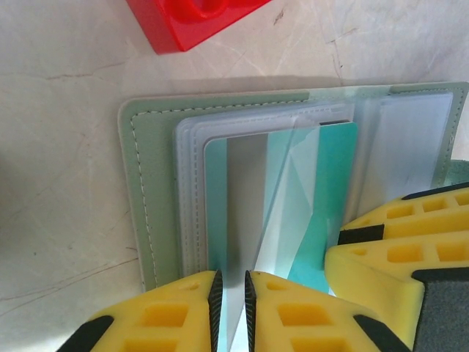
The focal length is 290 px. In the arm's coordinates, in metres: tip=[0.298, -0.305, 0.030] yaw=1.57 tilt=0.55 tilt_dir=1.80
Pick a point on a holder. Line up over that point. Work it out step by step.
Holder: pixel (150, 191)
Going straight down, the gripper lands at: (229, 281)
Gap right in the picture ≈ -0.020 m
Gap up in the picture ≈ 0.034 m
Picture right, in the arm's axes = (cos(yaw), sin(yaw)) = (cos(1.57), sin(1.57)) = (0.001, 1.000)
Picture up, in the arm's axes = (-sin(yaw), cos(yaw)) = (-1.000, 0.001)
Move = gap right · picture right + gap up · picture up = -0.020 · (0.001, 1.000) + 0.034 · (-1.000, 0.001) = (-0.034, -0.020) m
New position = tip + move = (0.298, -0.305) + (-0.034, -0.020) = (0.264, -0.325) m
Length of the move = √((-0.034)² + (-0.020)²) = 0.039 m
Lined up already (within 0.02 m)? 0.039 ≥ 0.02, so no
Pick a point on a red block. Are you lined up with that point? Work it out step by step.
Red block: pixel (198, 17)
Going straight down, the gripper lands at: (229, 281)
Gap right in the picture ≈ -0.012 m
Gap up in the picture ≈ 0.075 m
Picture right, in the arm's axes = (cos(yaw), sin(yaw)) = (cos(1.57), sin(1.57)) = (0.001, 1.000)
Picture up, in the arm's axes = (-sin(yaw), cos(yaw)) = (-1.000, 0.001)
Move = gap right · picture right + gap up · picture up = -0.012 · (0.001, 1.000) + 0.075 · (-1.000, 0.001) = (-0.075, -0.012) m
New position = tip + move = (0.298, -0.305) + (-0.075, -0.012) = (0.223, -0.317) m
Length of the move = √((-0.075)² + (-0.012)²) = 0.076 m
Lined up (within 0.02 m)? 0.076 ≥ 0.02, so no
